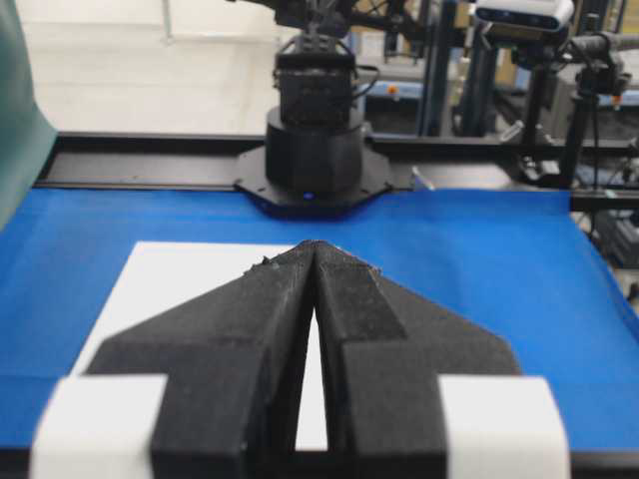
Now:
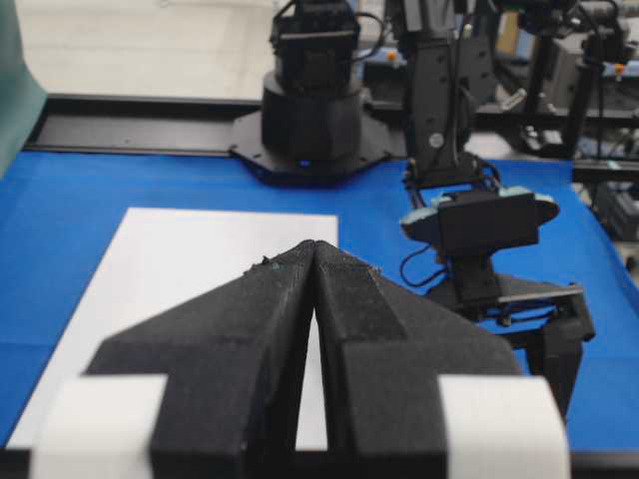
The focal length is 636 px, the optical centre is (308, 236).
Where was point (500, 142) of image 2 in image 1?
[500, 173]
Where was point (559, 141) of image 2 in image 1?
[557, 170]
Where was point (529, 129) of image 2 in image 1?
[527, 159]
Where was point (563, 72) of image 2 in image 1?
[562, 102]
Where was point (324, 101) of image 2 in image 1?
[326, 135]
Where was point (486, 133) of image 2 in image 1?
[486, 164]
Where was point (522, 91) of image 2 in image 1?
[520, 123]
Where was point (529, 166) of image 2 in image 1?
[528, 195]
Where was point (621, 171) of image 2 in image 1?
[619, 199]
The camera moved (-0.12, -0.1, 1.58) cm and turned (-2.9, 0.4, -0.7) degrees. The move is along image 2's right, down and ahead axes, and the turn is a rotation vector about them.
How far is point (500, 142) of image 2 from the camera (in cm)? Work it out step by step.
Same point in image 1: (500, 173)
Lens distortion: small
Corrected for the turn = (500, 173) rotated by (2.9, -0.4, 0.7) degrees = (497, 143)
Parallax in x = 497 - 500 = -3 px, too small to triangulate
Depth by eye: about 89.2 cm
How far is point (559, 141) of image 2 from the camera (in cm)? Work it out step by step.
Same point in image 1: (557, 170)
Lens distortion: small
Corrected for the turn = (557, 170) rotated by (2.9, -0.4, 0.7) degrees = (554, 141)
Parallax in x = 554 - 559 = -5 px, too small to triangulate
Depth by eye: about 87.7 cm
